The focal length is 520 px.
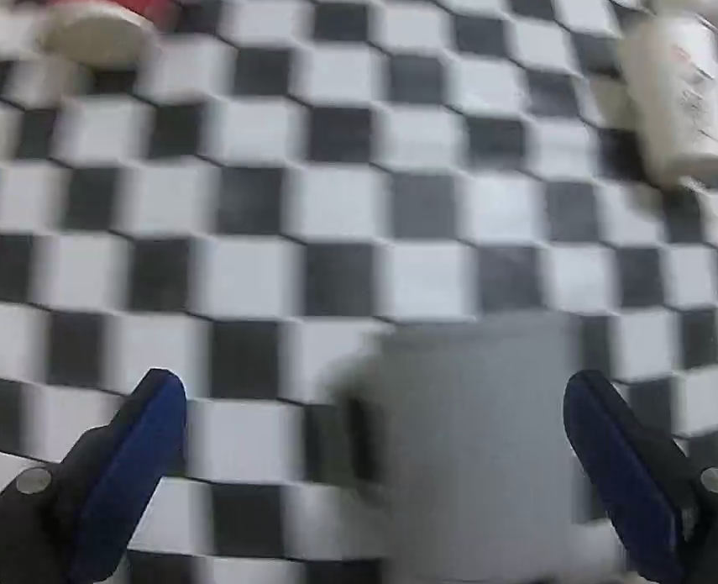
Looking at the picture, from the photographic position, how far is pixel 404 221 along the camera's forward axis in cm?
27.1

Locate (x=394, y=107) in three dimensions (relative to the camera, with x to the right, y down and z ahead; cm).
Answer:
(2.0, -10.5, 28.3)

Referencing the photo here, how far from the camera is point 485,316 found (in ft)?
0.872

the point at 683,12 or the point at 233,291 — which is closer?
the point at 233,291

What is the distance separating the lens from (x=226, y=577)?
225 mm

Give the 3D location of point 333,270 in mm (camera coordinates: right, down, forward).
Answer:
(-13, -10, 261)

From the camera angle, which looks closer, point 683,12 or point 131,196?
point 131,196

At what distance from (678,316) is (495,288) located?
0.130 m

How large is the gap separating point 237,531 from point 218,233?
0.496 feet

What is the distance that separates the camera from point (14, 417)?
225mm

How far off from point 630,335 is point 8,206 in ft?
1.209

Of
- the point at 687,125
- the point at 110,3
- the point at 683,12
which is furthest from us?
the point at 683,12

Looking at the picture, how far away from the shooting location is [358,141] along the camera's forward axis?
276 mm

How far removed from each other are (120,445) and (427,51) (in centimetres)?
28.8

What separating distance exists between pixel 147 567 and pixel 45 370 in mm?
113

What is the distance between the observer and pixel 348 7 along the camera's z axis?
0.961 feet

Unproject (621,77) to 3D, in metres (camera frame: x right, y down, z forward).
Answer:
(0.188, -0.147, 0.310)

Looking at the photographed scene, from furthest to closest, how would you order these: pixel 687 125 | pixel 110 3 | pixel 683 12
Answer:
pixel 683 12 > pixel 687 125 > pixel 110 3

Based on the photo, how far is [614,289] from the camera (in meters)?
0.279

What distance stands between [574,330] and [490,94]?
150 mm

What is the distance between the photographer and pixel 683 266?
11.33 inches

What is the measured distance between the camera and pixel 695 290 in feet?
0.938

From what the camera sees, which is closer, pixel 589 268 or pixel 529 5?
pixel 589 268
